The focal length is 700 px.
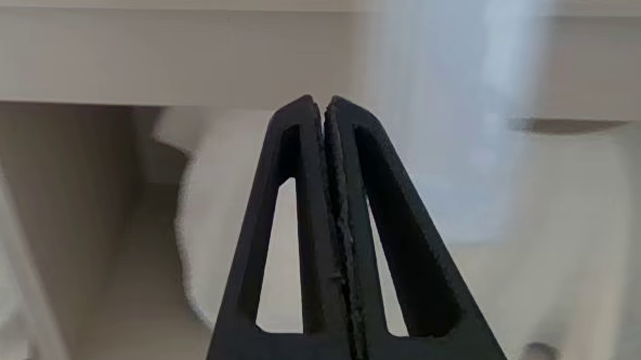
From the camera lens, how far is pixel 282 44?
50.6 cm

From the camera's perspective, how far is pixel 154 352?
2.738 ft

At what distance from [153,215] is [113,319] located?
0.19 meters

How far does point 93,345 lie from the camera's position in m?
0.84

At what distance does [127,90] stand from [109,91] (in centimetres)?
1.5

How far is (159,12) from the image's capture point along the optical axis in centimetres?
49.2

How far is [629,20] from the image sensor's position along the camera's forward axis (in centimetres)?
48.0

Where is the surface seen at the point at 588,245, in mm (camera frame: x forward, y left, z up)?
(750, -275, -67)

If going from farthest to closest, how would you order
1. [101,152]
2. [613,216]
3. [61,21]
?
[101,152], [613,216], [61,21]

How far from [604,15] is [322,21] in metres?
0.19

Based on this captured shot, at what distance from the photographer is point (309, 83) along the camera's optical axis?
1.727 ft

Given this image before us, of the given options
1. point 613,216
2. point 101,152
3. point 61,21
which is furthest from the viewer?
point 101,152

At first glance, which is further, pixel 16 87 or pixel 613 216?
pixel 613 216

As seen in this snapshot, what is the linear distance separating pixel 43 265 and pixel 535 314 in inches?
21.04

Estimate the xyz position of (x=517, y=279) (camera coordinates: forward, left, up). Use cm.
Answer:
(76.4, -20.6, -10.4)

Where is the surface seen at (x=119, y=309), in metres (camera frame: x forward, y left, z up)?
(0.881, 0.256, -0.164)

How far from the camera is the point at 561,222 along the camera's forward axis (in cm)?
73.3

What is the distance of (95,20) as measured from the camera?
0.50 meters

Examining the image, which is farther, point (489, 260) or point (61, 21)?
point (489, 260)

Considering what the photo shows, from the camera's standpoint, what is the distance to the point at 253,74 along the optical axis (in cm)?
52.6

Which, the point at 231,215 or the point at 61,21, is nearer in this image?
the point at 61,21

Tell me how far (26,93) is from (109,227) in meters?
0.38

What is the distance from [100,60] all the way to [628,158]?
0.49 metres
